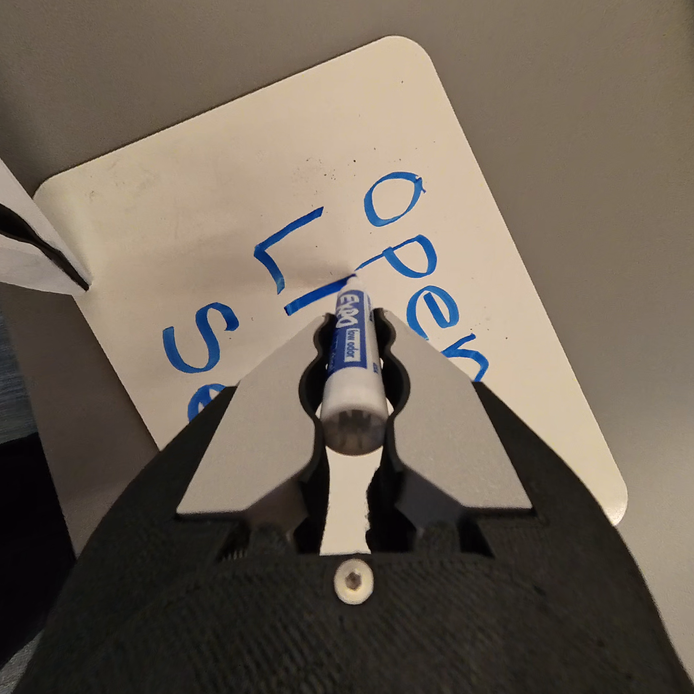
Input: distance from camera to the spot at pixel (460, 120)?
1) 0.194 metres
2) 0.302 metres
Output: 1) 0.194 metres
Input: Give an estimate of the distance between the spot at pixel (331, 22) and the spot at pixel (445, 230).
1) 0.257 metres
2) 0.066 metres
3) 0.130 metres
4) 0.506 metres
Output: 3) 0.130 metres
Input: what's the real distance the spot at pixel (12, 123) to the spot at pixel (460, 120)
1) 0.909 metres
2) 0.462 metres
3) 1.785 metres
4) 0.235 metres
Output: 4) 0.235 metres
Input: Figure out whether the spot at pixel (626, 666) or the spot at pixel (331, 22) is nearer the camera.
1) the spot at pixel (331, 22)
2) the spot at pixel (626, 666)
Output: 2) the spot at pixel (626, 666)
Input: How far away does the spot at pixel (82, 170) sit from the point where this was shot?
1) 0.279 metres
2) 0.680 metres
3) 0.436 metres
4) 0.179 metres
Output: 4) 0.179 metres
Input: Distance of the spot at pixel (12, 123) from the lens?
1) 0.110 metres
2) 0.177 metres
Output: 2) 0.177 metres
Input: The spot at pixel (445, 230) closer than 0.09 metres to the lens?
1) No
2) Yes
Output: 1) No
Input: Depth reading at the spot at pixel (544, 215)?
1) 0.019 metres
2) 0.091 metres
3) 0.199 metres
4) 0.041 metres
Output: 3) 0.199 metres
